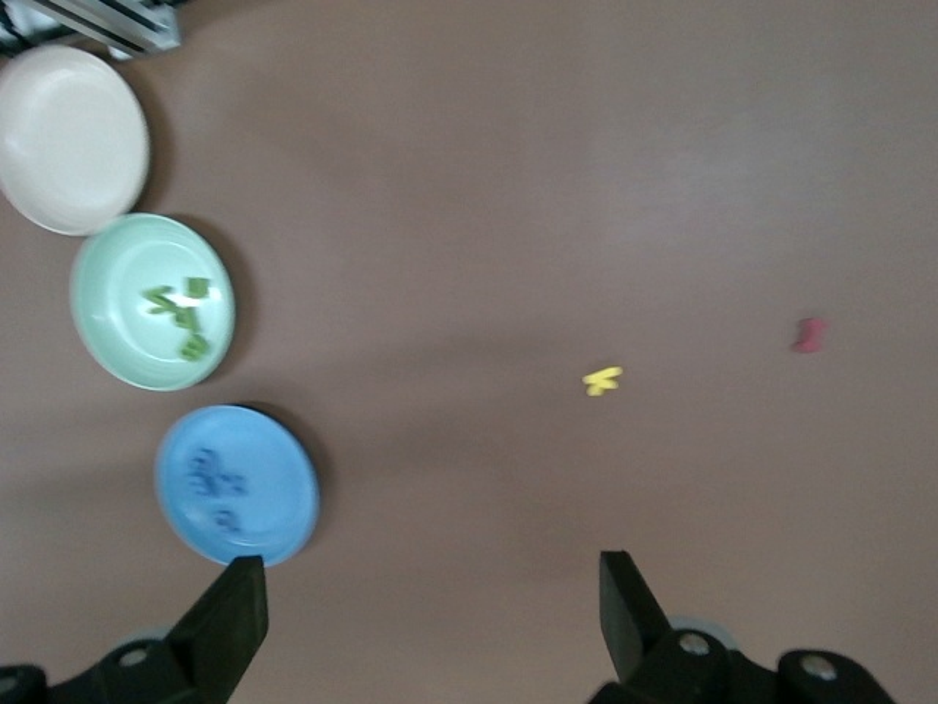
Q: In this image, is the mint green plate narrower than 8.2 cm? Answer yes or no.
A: No.
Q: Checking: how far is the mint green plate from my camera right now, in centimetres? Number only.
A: 66.6
